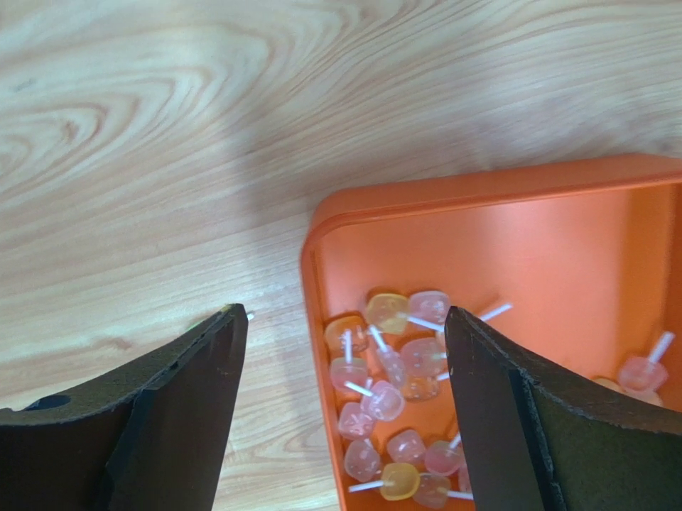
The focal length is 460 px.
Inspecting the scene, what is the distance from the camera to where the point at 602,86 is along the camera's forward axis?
21.5cm

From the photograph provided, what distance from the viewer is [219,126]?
0.221 m

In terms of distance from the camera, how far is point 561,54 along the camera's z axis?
0.691 feet

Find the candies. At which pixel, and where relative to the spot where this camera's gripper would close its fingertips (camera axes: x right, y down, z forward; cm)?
(383, 399), offset (2.3, 6.2, 11.4)

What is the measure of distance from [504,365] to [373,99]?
0.519ft

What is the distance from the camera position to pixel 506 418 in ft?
0.297

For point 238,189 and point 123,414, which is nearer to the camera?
point 123,414

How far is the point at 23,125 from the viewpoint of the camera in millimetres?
221

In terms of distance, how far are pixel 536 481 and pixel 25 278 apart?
263 millimetres

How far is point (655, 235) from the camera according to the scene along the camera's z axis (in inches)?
9.26

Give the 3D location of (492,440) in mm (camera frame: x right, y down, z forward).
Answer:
(33, 40, 99)

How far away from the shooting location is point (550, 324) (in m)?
0.252

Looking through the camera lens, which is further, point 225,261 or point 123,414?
point 225,261

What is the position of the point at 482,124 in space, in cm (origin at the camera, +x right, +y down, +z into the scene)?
(6.8, -6.3, 22.0)

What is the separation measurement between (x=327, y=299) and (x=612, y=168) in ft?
0.485

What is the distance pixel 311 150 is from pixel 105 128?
9.9 cm

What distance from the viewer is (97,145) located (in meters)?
0.224

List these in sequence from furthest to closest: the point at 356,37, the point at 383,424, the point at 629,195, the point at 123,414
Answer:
1. the point at 383,424
2. the point at 629,195
3. the point at 356,37
4. the point at 123,414
